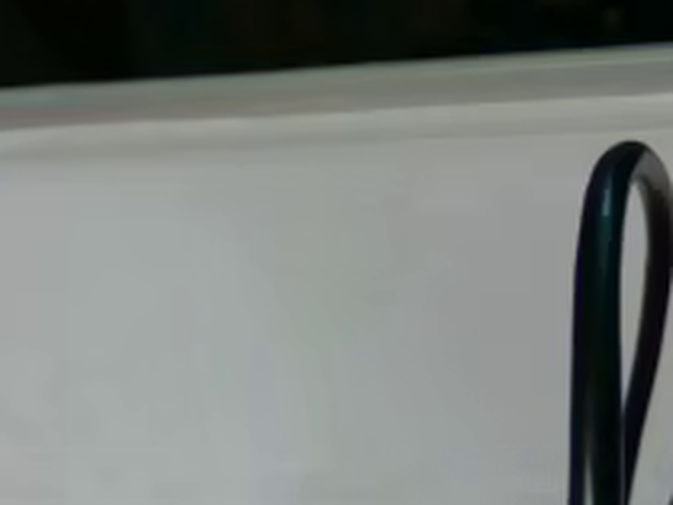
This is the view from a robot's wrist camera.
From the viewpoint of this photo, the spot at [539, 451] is 55.6 cm away.
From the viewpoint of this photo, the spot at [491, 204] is 50.6 cm away.
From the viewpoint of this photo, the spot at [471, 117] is 49.1 cm away.
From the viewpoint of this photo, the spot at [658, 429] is 52.0 cm away.
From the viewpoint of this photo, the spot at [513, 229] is 50.6 cm away.
